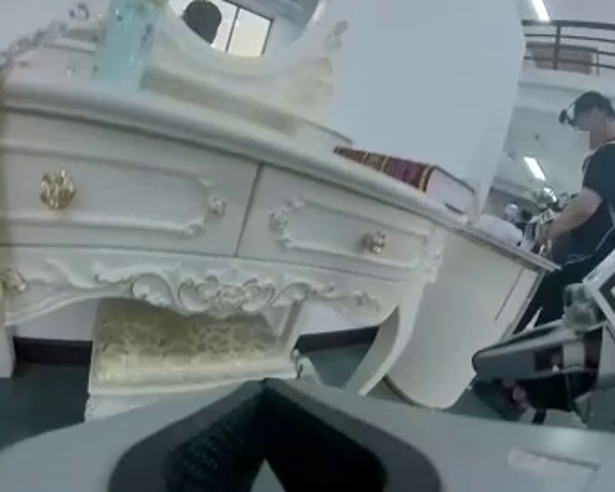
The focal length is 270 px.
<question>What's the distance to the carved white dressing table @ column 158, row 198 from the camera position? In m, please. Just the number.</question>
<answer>0.247</answer>
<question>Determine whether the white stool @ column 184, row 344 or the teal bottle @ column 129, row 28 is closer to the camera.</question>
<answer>teal bottle</answer>
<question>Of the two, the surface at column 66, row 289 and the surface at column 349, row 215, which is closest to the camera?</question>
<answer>surface at column 66, row 289</answer>
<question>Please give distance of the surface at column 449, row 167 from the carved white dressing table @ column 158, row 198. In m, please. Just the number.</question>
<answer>1.307</answer>
